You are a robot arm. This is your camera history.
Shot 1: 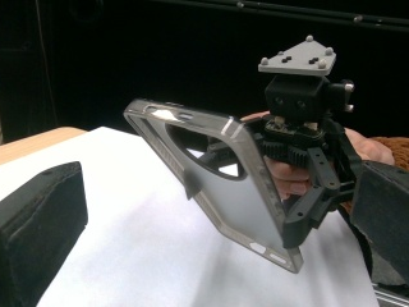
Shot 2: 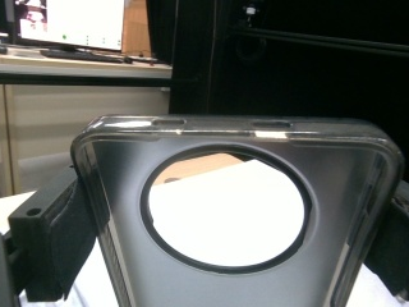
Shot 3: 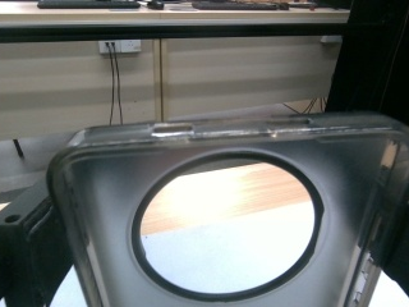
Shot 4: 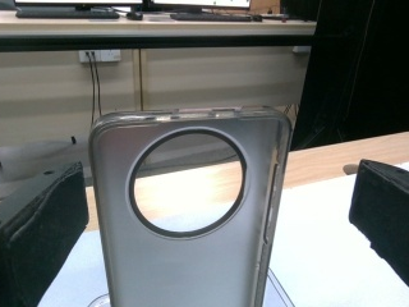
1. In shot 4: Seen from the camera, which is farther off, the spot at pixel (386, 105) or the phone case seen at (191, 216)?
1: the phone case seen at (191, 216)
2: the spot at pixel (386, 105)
2
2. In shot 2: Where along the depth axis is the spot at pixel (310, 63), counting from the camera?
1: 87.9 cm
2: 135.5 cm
2
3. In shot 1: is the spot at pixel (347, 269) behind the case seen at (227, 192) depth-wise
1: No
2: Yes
2
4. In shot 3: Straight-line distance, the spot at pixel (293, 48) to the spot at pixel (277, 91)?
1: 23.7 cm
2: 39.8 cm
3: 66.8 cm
1
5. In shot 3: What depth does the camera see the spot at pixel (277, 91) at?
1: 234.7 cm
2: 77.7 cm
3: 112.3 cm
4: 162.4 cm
4
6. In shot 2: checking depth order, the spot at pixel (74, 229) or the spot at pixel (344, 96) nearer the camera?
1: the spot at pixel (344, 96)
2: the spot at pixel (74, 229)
2
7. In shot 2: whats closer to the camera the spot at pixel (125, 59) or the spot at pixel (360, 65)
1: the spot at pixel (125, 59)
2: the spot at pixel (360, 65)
2
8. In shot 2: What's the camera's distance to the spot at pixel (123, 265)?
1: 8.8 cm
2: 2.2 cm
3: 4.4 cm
1
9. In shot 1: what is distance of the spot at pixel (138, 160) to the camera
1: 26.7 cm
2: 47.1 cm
2
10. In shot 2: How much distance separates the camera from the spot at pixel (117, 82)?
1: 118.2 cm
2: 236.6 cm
1
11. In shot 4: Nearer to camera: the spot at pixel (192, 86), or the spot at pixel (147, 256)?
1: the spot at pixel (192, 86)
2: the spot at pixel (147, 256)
2
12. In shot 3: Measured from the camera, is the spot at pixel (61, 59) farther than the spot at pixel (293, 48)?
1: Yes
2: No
2
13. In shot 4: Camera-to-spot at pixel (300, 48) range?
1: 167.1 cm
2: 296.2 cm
1
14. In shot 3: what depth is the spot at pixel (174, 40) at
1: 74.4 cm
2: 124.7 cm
2
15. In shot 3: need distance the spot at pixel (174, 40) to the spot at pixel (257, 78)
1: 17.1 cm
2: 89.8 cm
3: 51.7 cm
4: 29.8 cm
3
